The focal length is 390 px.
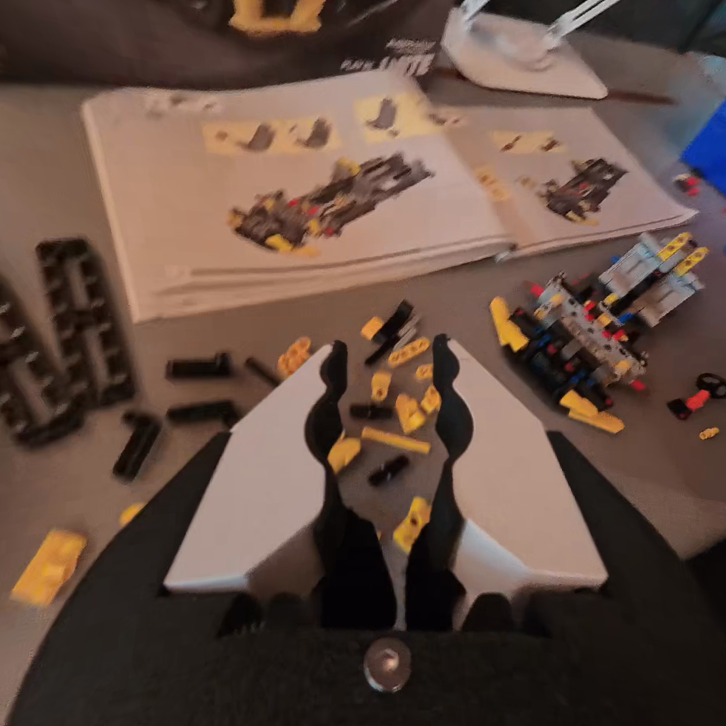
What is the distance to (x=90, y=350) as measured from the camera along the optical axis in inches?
8.41

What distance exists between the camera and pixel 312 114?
13.38 inches

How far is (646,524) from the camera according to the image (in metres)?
0.066

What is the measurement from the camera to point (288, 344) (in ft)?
0.785

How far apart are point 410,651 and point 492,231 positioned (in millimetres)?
304

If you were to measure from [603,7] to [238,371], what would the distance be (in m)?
0.607

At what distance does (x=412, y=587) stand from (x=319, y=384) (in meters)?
0.127

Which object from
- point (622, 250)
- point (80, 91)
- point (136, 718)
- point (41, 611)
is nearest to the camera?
point (136, 718)

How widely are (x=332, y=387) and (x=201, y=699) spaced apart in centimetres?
7.5

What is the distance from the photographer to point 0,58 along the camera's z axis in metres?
0.287

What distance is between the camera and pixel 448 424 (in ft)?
0.356

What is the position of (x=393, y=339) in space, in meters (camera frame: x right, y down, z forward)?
(0.021, -0.013, 0.253)

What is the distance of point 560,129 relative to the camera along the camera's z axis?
1.450ft

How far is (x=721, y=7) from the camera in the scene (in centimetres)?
383.5

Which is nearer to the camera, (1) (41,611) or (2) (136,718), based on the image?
(2) (136,718)

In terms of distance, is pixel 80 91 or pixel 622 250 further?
pixel 622 250

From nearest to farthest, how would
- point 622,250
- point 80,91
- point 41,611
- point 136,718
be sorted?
point 136,718, point 41,611, point 80,91, point 622,250

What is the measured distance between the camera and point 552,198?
0.369 metres

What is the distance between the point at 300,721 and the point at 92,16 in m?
0.394

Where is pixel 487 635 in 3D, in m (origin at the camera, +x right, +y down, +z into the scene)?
(0.017, 0.037, 0.049)

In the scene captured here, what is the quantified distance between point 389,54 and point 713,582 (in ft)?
1.534

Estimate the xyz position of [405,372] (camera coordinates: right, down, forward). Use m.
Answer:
(0.028, 0.008, 0.245)
